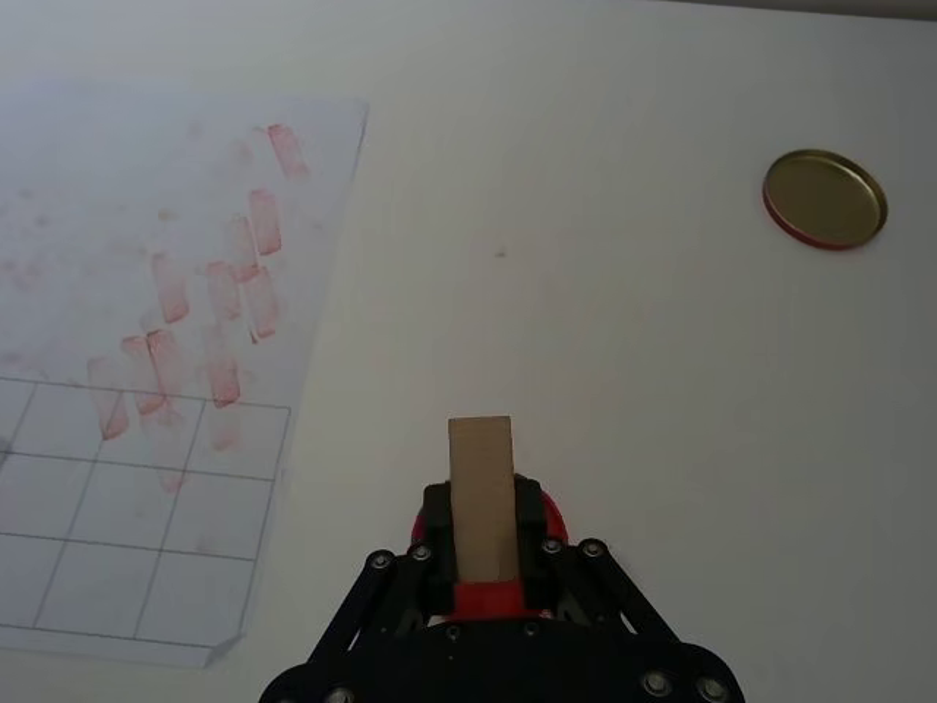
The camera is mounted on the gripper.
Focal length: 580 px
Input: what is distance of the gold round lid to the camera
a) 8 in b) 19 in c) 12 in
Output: c
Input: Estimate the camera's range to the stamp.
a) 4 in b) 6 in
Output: b
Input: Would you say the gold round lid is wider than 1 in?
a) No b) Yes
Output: b
